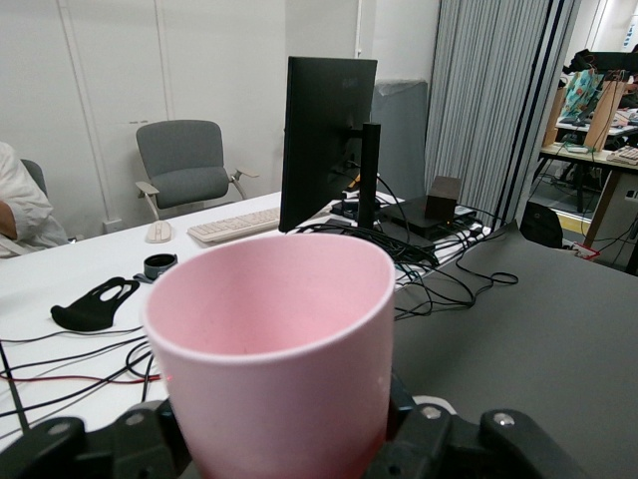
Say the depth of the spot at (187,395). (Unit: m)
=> Around 0.088 meters.
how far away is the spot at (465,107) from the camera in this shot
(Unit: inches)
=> Around 90.1 inches.
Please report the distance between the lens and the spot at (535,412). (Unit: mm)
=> Around 569 millimeters.
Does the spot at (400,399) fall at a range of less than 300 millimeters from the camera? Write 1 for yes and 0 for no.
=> 1
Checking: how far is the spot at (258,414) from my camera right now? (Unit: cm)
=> Around 8.3 centimeters.
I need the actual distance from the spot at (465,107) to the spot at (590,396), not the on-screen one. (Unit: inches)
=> Around 80.2 inches.
